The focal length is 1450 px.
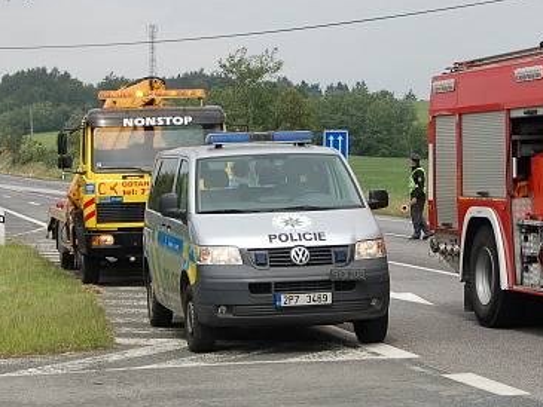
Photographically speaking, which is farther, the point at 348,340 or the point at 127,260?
the point at 127,260

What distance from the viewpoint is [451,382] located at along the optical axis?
1070 centimetres

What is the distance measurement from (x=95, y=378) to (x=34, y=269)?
37.9 ft

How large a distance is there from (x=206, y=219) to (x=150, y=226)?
2678 millimetres

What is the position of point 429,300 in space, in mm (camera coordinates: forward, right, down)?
(17644, 1922, 1188)

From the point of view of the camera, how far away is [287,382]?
10934 mm

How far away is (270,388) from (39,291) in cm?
828

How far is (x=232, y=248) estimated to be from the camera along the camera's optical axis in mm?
12351

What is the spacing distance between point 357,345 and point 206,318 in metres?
1.59

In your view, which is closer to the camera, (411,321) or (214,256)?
(214,256)

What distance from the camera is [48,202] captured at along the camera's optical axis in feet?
231

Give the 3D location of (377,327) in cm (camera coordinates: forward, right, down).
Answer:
(1301, 95, 112)

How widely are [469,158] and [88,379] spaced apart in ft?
17.4

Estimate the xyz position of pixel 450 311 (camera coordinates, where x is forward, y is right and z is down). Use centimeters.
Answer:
(1638, 202, 122)

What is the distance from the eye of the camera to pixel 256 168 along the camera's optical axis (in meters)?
13.4

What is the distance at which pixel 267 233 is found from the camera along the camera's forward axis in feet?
40.7

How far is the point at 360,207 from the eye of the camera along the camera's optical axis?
13.2m

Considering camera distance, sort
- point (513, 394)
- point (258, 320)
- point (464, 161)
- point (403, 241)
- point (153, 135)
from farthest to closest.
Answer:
1. point (403, 241)
2. point (153, 135)
3. point (464, 161)
4. point (258, 320)
5. point (513, 394)

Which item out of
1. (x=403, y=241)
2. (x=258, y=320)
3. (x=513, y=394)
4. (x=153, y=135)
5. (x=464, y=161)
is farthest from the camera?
(x=403, y=241)

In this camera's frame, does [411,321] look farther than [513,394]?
Yes

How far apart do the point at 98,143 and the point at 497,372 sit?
1143cm

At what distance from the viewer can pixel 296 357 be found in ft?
40.8

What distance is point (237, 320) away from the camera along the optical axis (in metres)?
12.3
